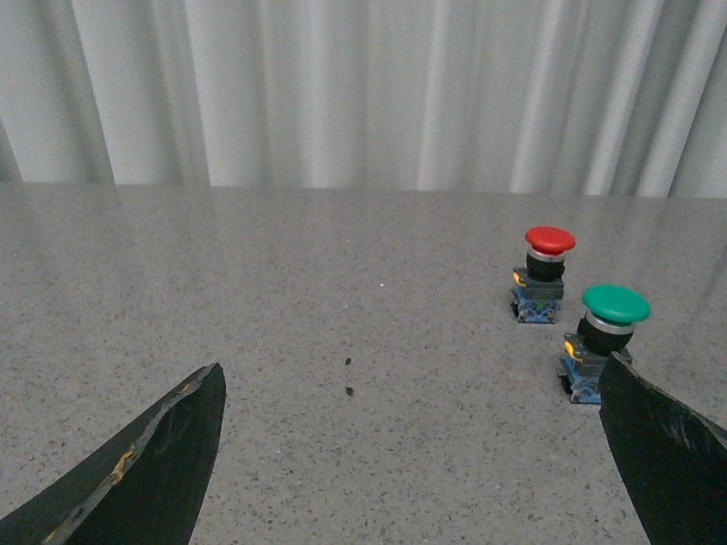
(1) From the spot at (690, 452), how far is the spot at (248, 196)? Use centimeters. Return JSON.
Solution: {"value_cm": 65.0}
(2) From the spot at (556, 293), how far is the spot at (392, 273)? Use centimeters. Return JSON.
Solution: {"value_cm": 15.9}
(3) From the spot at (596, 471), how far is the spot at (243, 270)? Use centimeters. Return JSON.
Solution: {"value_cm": 35.0}
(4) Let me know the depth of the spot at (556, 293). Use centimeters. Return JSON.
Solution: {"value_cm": 37.1}
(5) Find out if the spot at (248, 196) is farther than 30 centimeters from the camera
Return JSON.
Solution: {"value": true}
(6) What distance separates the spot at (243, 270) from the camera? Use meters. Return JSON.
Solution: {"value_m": 0.464}
